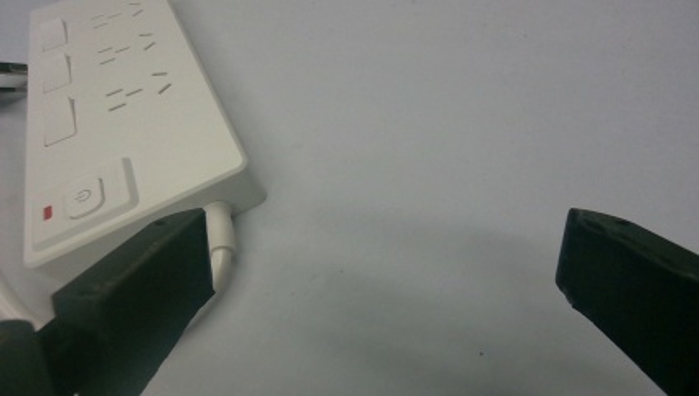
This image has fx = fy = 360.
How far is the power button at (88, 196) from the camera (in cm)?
13.3
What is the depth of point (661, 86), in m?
0.175
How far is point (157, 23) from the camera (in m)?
0.211
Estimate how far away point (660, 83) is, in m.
0.176
